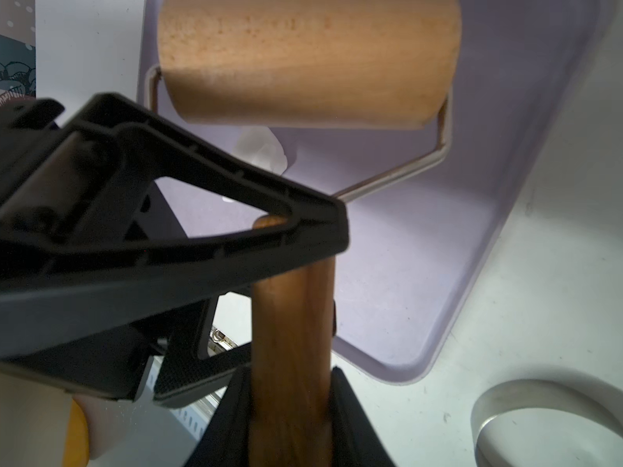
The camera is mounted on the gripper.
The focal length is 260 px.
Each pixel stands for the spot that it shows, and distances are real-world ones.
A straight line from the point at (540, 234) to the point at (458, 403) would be 5 inches long.
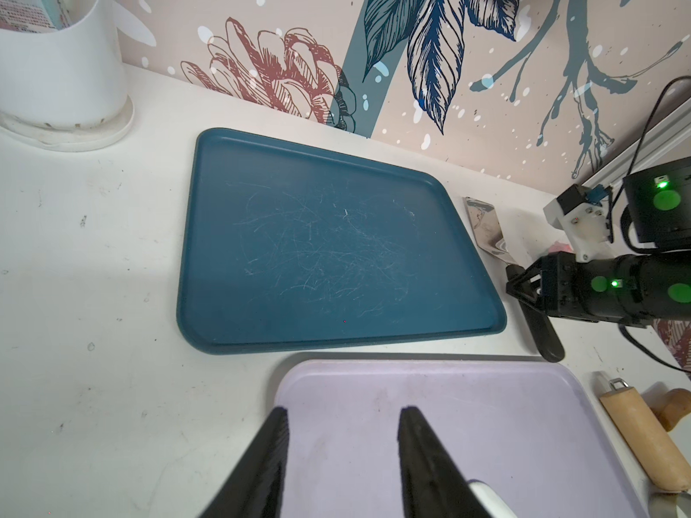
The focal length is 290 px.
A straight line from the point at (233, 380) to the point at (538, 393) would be 13 inches long.
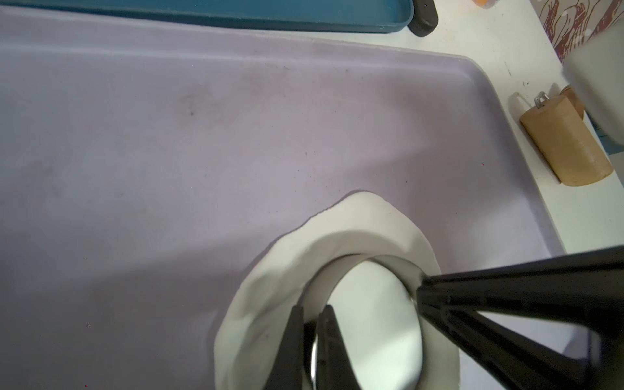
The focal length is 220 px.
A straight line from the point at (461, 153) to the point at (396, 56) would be 4 inches long.
